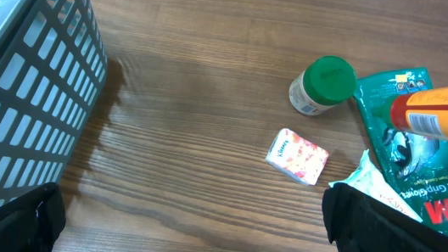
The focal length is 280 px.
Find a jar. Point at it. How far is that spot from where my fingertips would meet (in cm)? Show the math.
Where the fingertips would meet: at (194, 197), depth ≈ 9.5 cm
Jar: at (322, 87), depth ≈ 36.9 cm
Forward = object depth - fingertip depth = 36.9 - 9.5 = 27.4 cm
Right of the fingertips ≈ 16.8 cm
Down from the fingertips ≈ -5.0 cm
Straight-line distance = sqrt(forward^2 + right^2 + down^2) = sqrt(27.4^2 + 16.8^2 + (-5.0)^2) = 32.5 cm
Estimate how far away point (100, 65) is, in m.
0.376
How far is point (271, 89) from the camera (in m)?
0.453
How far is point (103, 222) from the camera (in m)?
0.385
